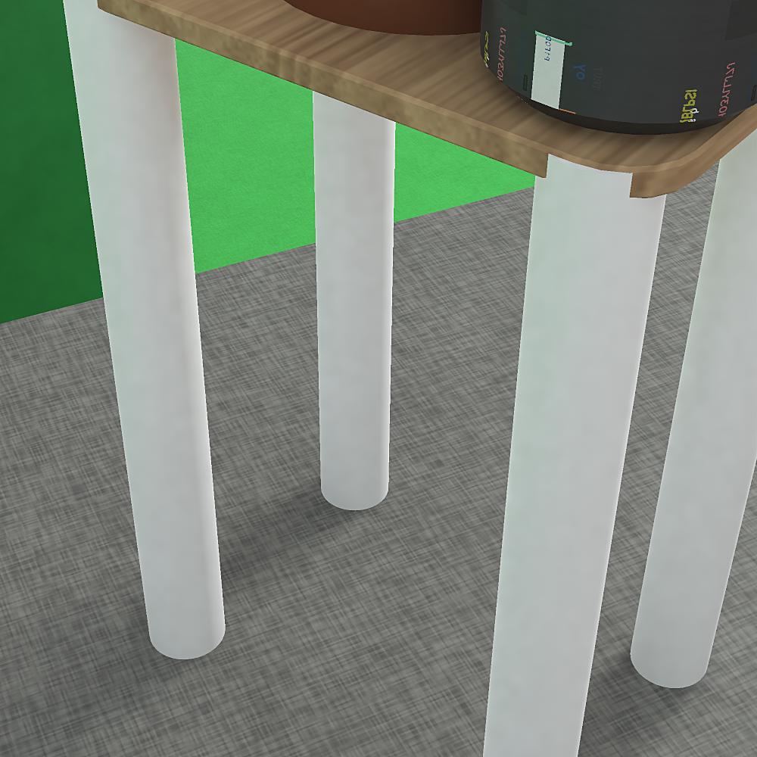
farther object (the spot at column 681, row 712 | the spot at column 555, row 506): spot at column 681, row 712
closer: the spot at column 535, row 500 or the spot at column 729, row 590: spot at column 535, row 500
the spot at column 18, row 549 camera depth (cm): 57.9
